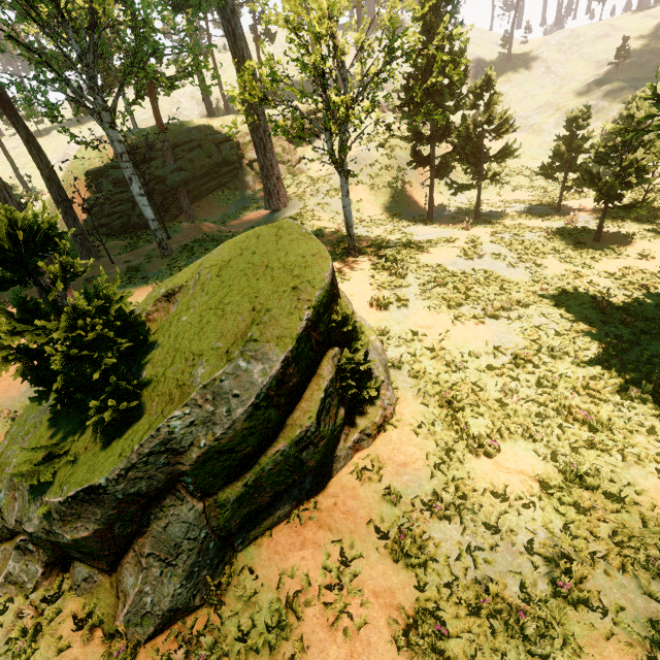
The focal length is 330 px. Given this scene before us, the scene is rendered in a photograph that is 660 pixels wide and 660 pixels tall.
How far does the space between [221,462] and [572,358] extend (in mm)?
10486

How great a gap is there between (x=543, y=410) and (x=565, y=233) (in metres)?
14.7

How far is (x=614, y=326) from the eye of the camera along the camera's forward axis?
11594 mm

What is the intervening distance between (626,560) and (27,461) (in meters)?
11.4

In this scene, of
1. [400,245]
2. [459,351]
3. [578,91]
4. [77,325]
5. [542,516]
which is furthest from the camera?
[578,91]

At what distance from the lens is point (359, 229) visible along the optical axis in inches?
901

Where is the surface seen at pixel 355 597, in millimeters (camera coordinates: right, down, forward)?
(437, 4625, 5703)

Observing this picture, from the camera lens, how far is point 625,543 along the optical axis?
5965mm

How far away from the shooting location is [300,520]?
6840 mm

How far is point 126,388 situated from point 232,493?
8.45ft

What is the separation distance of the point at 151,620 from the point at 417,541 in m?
4.97

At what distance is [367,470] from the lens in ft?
25.5

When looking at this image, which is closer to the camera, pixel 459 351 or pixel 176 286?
pixel 176 286

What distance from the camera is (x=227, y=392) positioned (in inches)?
204

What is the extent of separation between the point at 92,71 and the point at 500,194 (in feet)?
98.2

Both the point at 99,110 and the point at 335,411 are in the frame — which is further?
the point at 99,110

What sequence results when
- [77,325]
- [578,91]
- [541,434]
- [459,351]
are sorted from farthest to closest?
[578,91], [459,351], [541,434], [77,325]

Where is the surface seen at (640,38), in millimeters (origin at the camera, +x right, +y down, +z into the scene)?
(43841, -41078, 46531)

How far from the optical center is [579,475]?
7012mm

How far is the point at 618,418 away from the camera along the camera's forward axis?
837 cm

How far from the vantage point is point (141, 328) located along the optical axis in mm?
7410

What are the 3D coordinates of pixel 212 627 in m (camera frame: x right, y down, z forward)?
(-2.05, 5.22, 5.79)

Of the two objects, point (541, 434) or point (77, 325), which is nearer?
point (77, 325)
